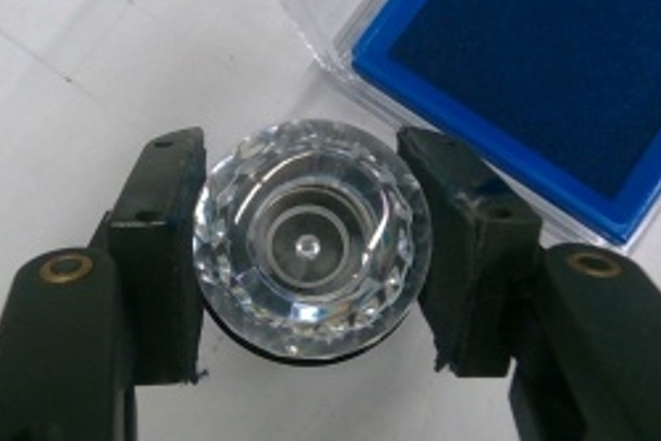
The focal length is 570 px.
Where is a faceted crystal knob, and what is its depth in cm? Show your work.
Location: (313, 231)
Edge pixels: (311, 122), (311, 360)
Apparent size = 360 - 122 = 238 px
True size: about 3.8 cm
Distance = focal length * true size / apparent size = 570 * 3.8 / 238 = 9.1 cm
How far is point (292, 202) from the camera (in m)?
0.093
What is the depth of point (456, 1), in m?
0.149
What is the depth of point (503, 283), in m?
0.083
